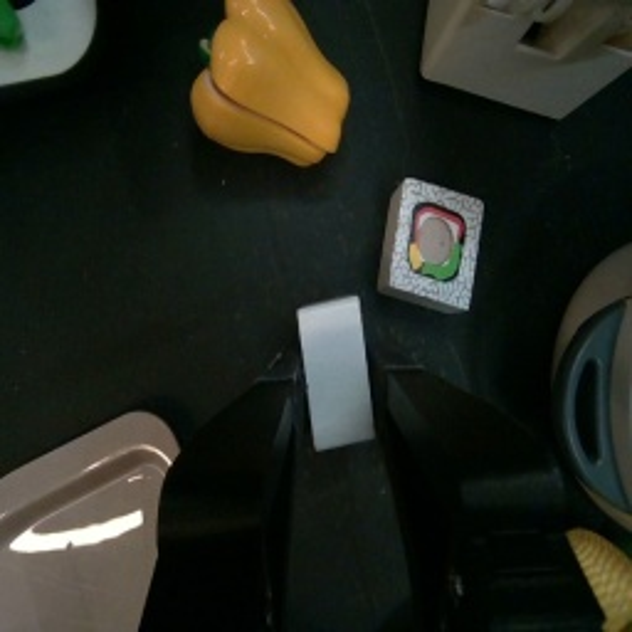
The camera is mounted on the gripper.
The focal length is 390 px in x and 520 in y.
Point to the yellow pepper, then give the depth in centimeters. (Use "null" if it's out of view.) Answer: (272, 82), 15.2 centimetres
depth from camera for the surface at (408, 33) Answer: Roughly 19.1 centimetres
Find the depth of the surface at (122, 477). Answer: Roughly 16.9 centimetres
